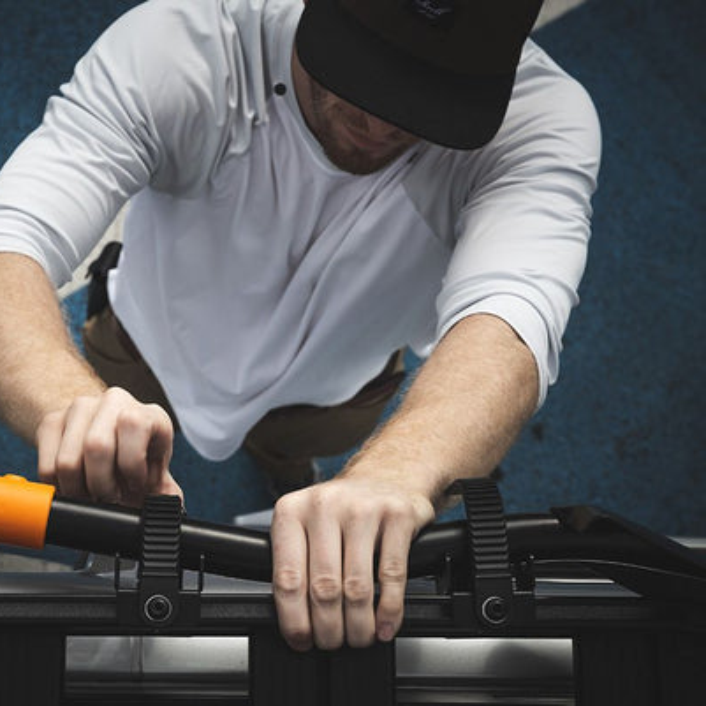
Query: Along the viewing direction, how far away is point column 90, row 463, in cm? Answer in JSON.
Result: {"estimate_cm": 82.3}
Query: Which of the khaki pant at pixel column 279, row 425 and point column 493, row 67 is at the greater distance from the camera? Answer in JSON.
Result: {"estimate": "khaki pant at pixel column 279, row 425"}
Query: distance camera point column 43, row 331
I need it in cm. Answer in JSON.
Result: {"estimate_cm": 104.4}
Query: How far is the khaki pant at pixel column 279, row 425 located from point column 43, row 331, in cm? Answer in JSON.
Result: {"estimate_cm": 72.9}
Query: Depth of point column 608, row 210 from the viewer, in cm? Answer in JSON.
Result: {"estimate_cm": 201.9}
